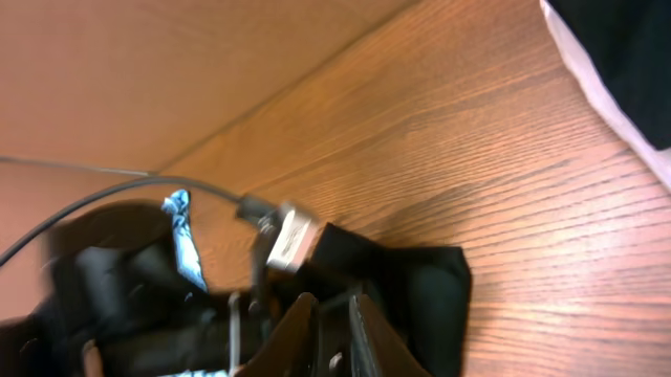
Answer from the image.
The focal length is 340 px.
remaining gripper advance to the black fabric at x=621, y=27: 16.2 cm.
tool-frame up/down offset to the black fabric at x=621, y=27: Up 7.4 cm.
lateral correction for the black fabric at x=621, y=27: Right 17.9 cm.
